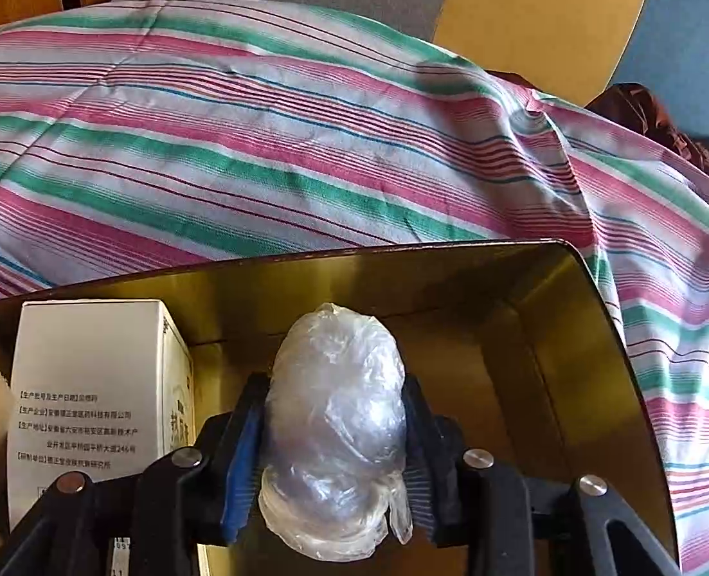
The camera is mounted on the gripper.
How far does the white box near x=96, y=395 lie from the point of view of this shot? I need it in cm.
roughly 8.5 cm
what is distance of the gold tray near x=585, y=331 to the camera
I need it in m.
roughly 0.136 m
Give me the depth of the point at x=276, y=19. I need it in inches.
roughly 10.2 in
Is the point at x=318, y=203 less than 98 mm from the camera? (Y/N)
N
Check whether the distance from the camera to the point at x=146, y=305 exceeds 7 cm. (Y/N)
Y
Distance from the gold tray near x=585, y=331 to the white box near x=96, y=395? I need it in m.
roughly 0.166 m
